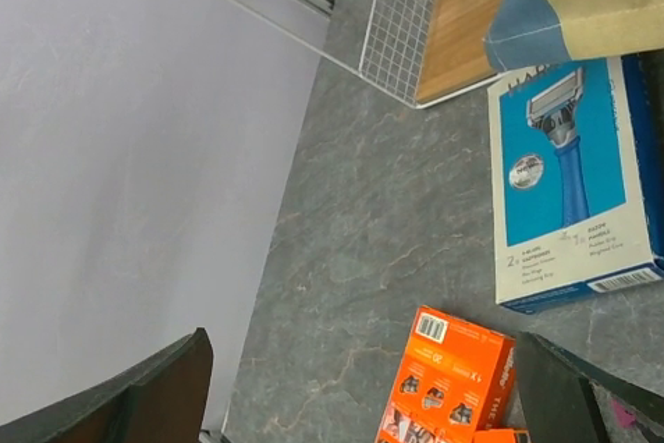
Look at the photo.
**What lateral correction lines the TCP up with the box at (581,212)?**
138 millimetres right

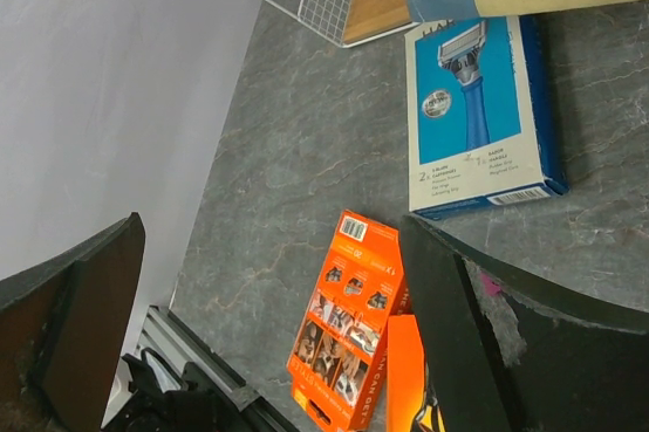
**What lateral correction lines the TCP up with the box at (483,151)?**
162 millimetres right

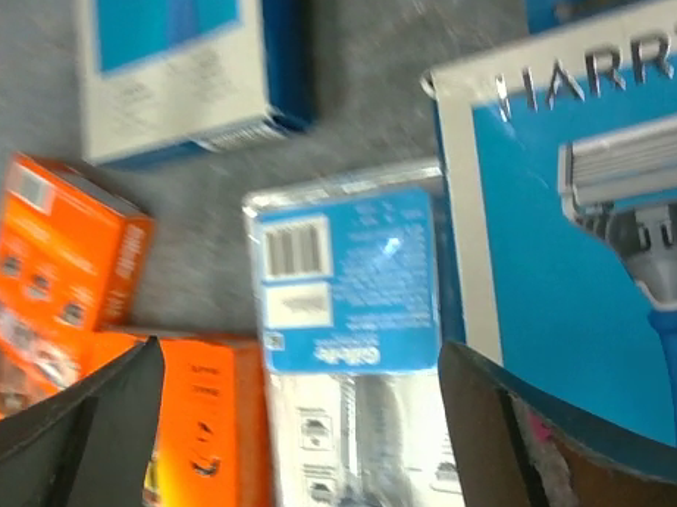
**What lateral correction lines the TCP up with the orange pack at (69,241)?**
126 millimetres left

